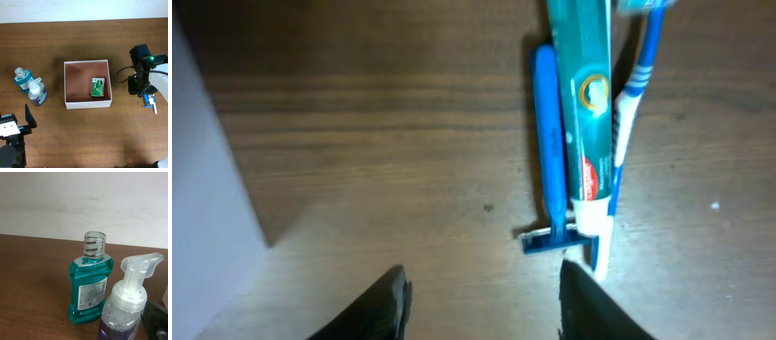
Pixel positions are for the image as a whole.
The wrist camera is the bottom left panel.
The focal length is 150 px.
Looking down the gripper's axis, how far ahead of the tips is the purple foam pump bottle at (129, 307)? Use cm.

5.8 centimeters.

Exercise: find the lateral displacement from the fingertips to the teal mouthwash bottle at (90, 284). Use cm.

Right by 3.1 centimeters.

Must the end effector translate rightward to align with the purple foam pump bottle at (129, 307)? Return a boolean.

True

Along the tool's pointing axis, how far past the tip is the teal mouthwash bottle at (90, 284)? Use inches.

5.0 inches.

